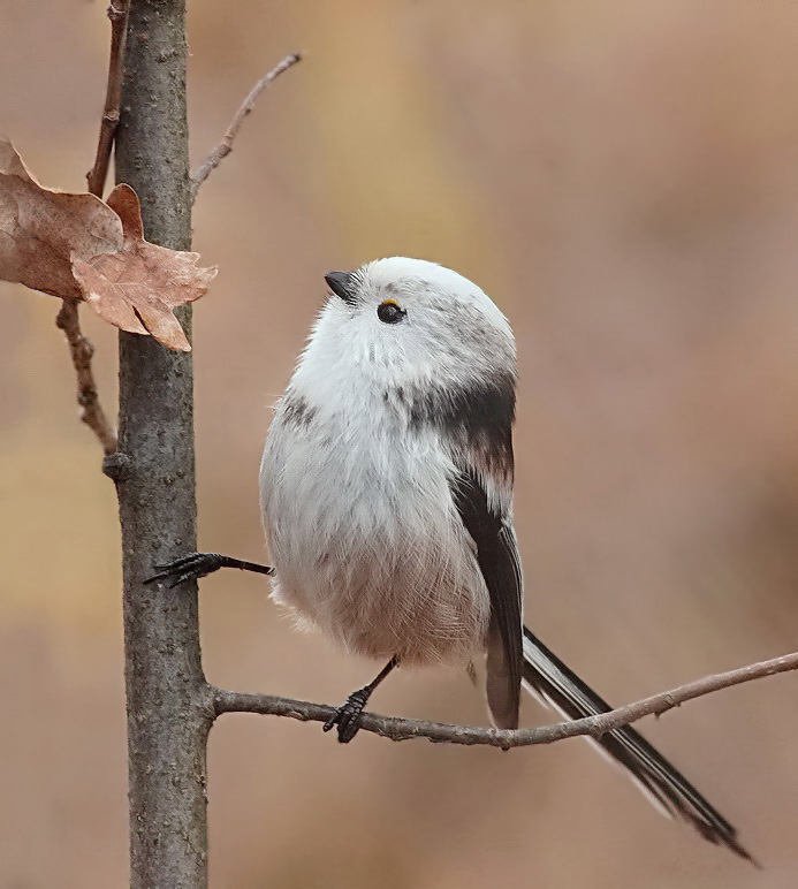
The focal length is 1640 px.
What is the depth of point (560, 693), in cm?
29.7
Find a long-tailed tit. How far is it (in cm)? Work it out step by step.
Pixel: (418, 506)
Edge pixels: (331, 275), (745, 856)
Span in the image = √((745 - 331)² + (856 - 275)²) = 713 px
Physical span ≈ 11.8 cm
Depth = focal length × physical span / span in the image = 1640 × 11.8 / 713 = 27.1 cm
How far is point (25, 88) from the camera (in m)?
0.318
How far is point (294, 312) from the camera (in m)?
0.366
